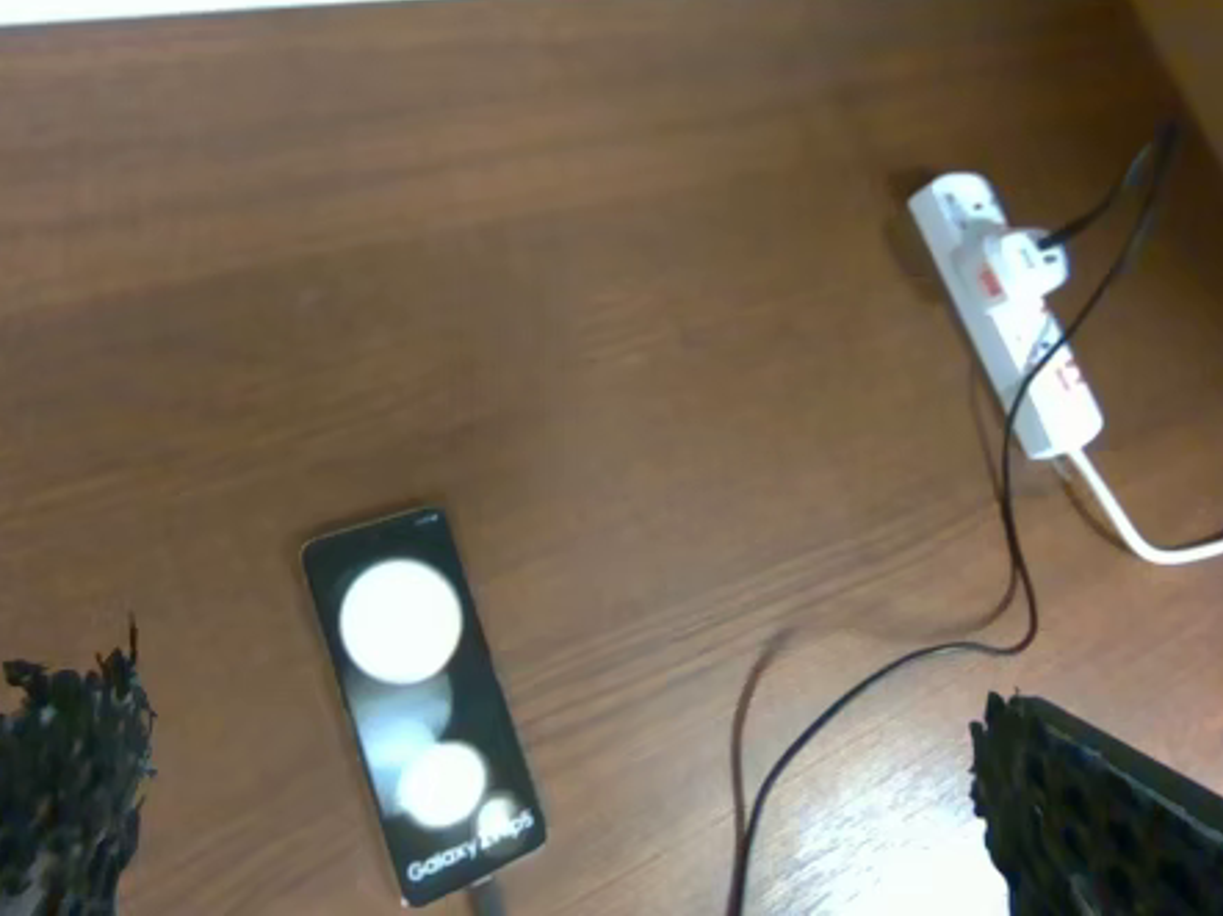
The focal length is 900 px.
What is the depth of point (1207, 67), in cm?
83.1
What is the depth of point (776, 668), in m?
0.488
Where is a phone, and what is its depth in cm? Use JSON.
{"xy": [452, 790], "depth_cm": 40.0}
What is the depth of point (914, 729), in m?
0.511
